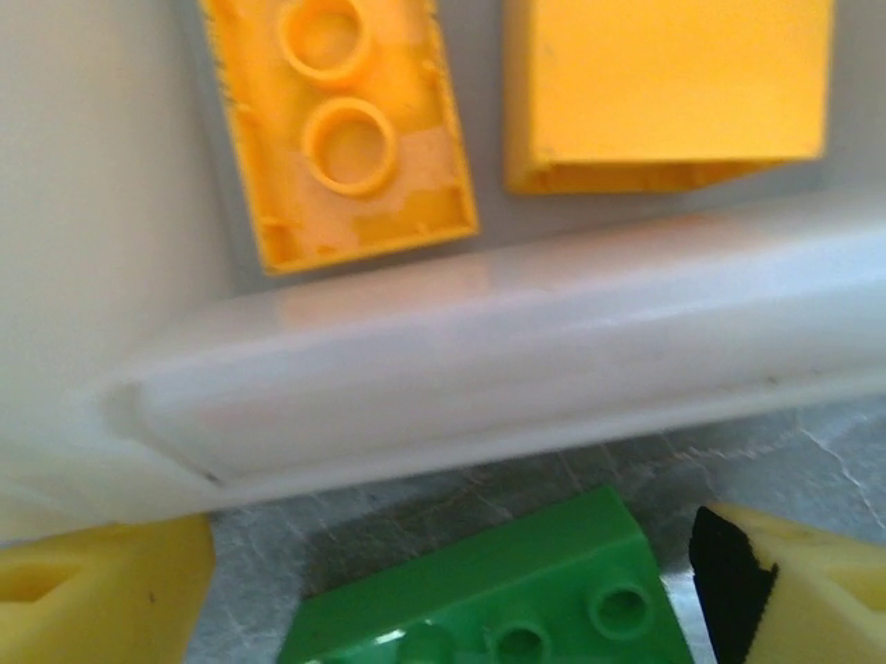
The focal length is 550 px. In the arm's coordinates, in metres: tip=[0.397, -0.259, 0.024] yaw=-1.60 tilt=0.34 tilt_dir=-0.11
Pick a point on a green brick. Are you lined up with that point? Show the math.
Green brick: pixel (514, 603)
Spot straight below the gripper: (442, 514)
Error right in the picture ≈ 0.011 m
Error up in the picture ≈ -0.006 m
Picture right, in the arm's axes = (cos(yaw), sin(yaw)) = (cos(-1.60), sin(-1.60)) = (-0.029, -1.000)
Picture up, in the arm's axes = (-sin(yaw), cos(yaw)) = (1.000, -0.029)
Move = error right * picture right + error up * picture up = 0.011 * (-0.029, -1.000) + (-0.006) * (1.000, -0.029) = (-0.006, -0.011) m
Goal = tip + move = (0.397, -0.259) + (-0.006, -0.011) = (0.391, -0.270) m
Length of the move = sqrt((-0.006)^2 + (-0.011)^2) = 0.013 m
Lined up (within 0.02 m)? 0.013 < 0.02, so yes
